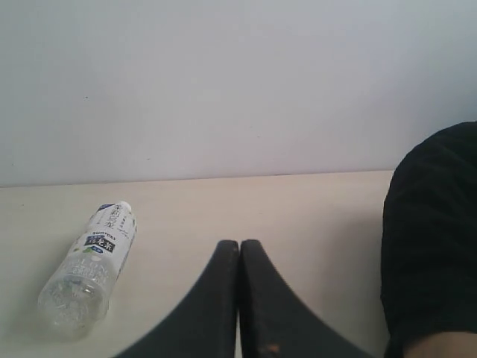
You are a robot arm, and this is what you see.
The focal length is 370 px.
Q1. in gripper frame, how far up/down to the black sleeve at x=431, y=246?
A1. Move 3.8 in down.

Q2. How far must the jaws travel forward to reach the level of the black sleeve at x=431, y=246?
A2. Looks like 6.3 in.

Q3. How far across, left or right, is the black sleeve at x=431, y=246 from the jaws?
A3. Just about 6.3 in to the right.

